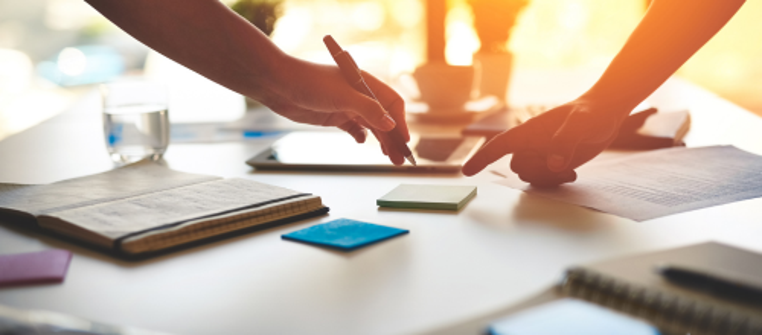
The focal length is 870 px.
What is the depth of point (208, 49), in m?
0.792
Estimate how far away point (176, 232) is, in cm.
61.9
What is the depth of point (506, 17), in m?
1.246
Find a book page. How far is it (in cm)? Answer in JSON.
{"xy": [171, 206], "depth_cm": 66.8}
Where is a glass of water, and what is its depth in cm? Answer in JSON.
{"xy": [136, 121], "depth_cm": 88.7}
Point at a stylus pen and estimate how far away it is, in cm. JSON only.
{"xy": [363, 89], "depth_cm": 82.2}
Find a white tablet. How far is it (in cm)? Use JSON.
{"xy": [363, 153], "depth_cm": 92.1}
